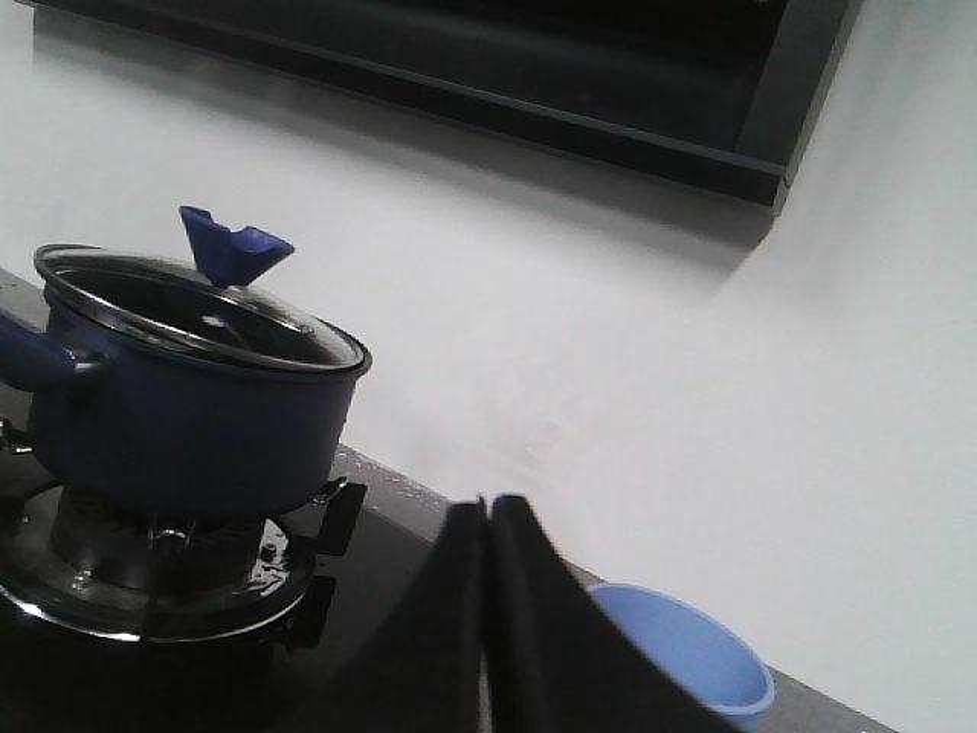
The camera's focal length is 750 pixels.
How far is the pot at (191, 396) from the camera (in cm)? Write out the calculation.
Actual size ≈ 14.6 cm
Edges: (51, 317), (343, 424)
Size in the image = √((343 - 51)² + (424 - 317)²) = 311 px
Depth = focal length × actual size / size in the image = 750 × 14.6 / 311 = 35.2 cm
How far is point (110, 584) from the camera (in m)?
0.362
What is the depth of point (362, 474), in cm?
64.4
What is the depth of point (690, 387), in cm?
56.1
